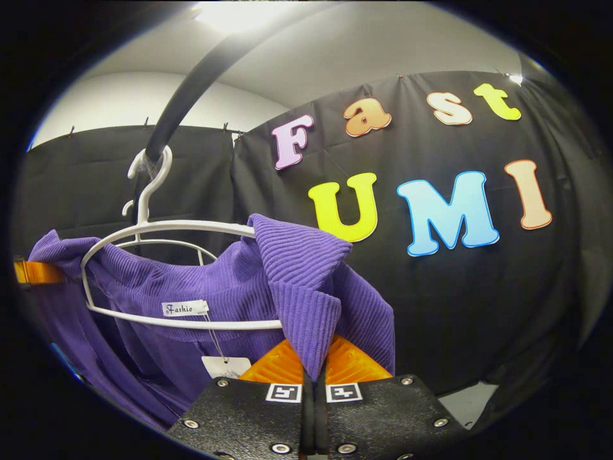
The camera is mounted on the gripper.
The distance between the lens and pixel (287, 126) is 1.032 meters.
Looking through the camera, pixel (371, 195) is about 0.791 meters away.
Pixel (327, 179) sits 0.903 meters from the camera.
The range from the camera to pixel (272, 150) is 1.087 meters.
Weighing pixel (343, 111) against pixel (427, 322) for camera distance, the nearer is pixel (427, 322).
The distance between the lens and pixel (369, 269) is 0.779 meters.
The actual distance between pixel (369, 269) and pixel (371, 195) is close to 0.340 meters.
